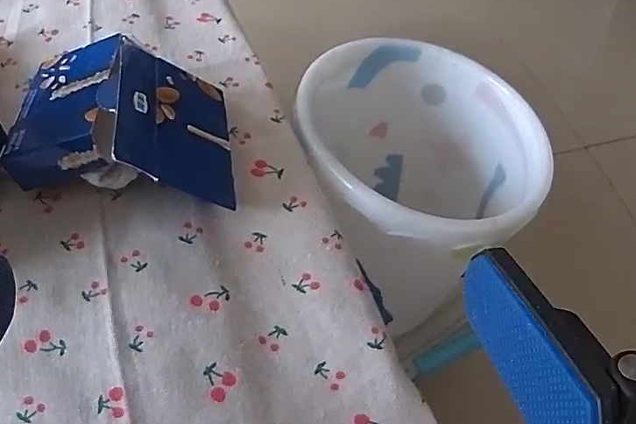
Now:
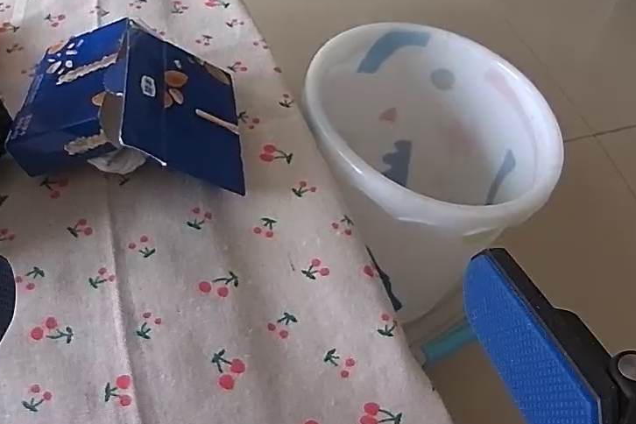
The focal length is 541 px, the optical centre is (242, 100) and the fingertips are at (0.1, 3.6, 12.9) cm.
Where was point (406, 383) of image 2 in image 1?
[395, 396]
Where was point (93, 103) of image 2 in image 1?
[86, 119]
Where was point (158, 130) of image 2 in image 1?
[150, 145]
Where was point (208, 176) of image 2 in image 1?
[200, 191]
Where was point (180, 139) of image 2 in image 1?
[172, 154]
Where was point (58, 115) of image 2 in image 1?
[51, 130]
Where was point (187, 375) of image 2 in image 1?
[179, 388]
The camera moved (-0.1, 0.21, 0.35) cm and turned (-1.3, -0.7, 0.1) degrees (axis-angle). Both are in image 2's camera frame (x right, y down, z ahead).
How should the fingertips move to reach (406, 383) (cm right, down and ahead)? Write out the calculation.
In image 1: (395, 396)
Lens distortion: too large to triangulate
Depth by eye: about 20.4 cm
Right of the camera: about 7.1 cm
Down from the camera: about 12.2 cm
From the fingertips = (right, down, depth) - fingertips = (7.1, 12.2, 20.4) - (0.1, 3.6, 12.9) = (7.0, 8.6, 7.5) cm
Between the fingers? no
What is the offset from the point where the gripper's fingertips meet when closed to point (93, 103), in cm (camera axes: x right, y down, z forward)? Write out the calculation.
In image 1: (86, 119)
Lens distortion: small
Corrected for the turn = (86, 119) rotated by (1.3, 0.7, -0.1) degrees = (93, 107)
Shift in y = 107 - 103 = 4 px, too small to triangulate
Depth by eye: about 24.9 cm
Right of the camera = (x - centre x) * depth / focal length = (93 - 242) * 24.9 / 541 = -6.9 cm
Down from the camera = (y - centre y) * depth / focal length = (103 - 100) * 24.9 / 541 = 0.1 cm
From the fingertips = (right, down, depth) - fingertips = (-6.9, 0.1, 24.9) - (0.1, 3.6, 12.9) = (-7.0, -3.5, 12.0) cm
Between the fingers? no
